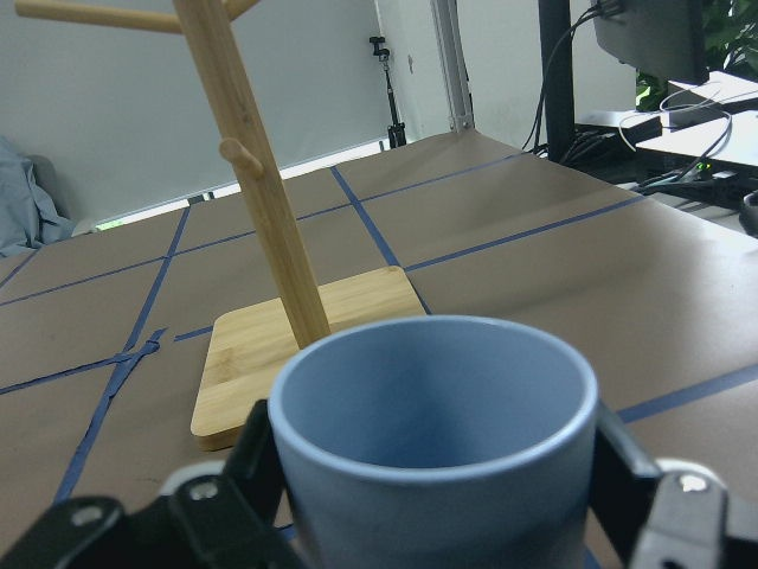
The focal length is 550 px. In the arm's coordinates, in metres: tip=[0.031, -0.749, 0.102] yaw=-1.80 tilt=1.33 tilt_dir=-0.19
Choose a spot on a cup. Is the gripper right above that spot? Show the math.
Cup: pixel (435, 435)
Spot straight below the gripper: (434, 448)
Gap right in the picture ≈ 0.000 m
Gap up in the picture ≈ 0.003 m
Picture right, in the arm's axes = (cos(yaw), sin(yaw)) = (cos(-1.80), sin(-1.80)) = (-0.227, -0.974)
Picture up, in the arm's axes = (-sin(yaw), cos(yaw)) = (0.974, -0.227)
Move = gap right * picture right + gap up * picture up = 0.000 * (-0.227, -0.974) + 0.003 * (0.974, -0.227) = (0.003, -0.001) m
Target = tip + move = (0.031, -0.749) + (0.003, -0.001) = (0.034, -0.750) m
Length of the move = sqrt(0.003^2 + (-0.001)^2) = 0.003 m
Lined up (within 0.02 m)? 0.003 < 0.02, so yes
